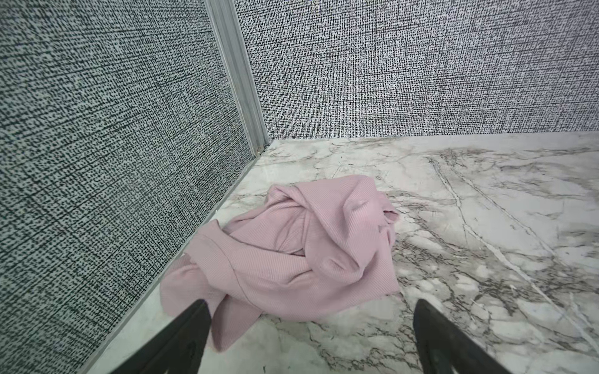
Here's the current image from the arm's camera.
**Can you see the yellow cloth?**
No

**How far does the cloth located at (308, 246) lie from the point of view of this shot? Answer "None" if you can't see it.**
Looking through the camera, the cloth located at (308, 246) is about 20.5cm away.

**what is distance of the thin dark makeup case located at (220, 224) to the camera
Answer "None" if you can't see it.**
None

